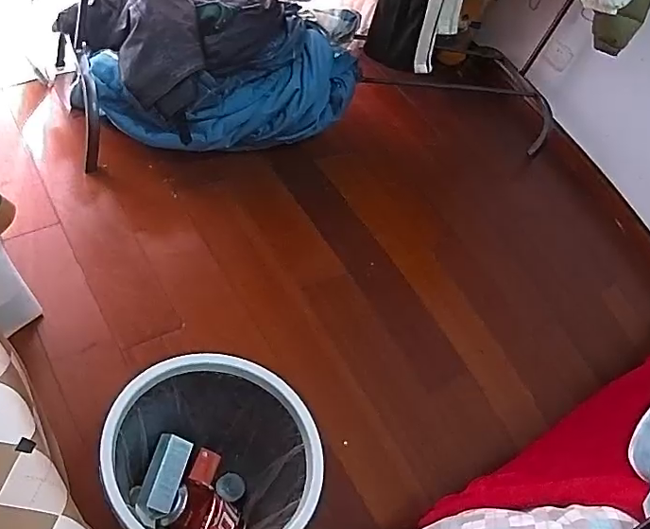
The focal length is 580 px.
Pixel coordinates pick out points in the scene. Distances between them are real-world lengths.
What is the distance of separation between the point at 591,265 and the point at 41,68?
5.093 feet

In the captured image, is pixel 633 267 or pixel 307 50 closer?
pixel 307 50

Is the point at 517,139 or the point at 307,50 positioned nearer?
the point at 307,50

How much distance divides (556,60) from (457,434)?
1390 millimetres

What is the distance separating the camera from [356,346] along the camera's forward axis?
1097mm

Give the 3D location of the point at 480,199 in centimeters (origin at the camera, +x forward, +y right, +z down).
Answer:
(154.5, 42.3, -18.6)

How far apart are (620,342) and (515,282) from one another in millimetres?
366

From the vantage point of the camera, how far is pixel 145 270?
104.1 cm

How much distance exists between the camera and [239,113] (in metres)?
1.171

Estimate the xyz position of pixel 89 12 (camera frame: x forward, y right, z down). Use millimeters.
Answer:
(1128, -488, -579)

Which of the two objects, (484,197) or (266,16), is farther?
(484,197)

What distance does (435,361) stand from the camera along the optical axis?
114.4 cm

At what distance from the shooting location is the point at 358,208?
133.8 cm

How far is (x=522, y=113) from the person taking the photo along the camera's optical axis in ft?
6.463

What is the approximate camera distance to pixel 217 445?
0.770m

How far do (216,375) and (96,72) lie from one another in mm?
742

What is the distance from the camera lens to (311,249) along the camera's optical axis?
3.972 ft
